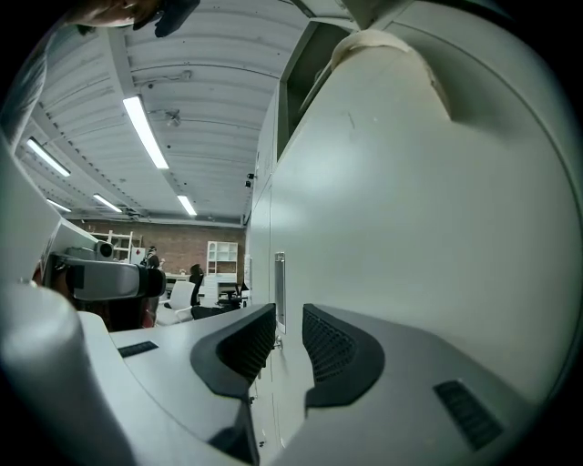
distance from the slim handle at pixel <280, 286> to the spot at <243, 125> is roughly 2.02 metres
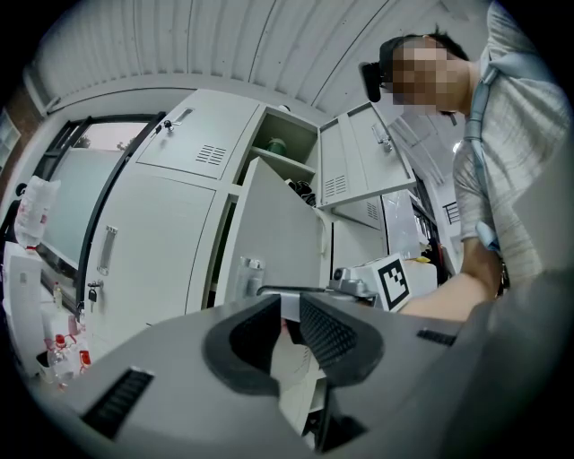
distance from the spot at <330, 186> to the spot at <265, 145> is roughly 0.39 metres
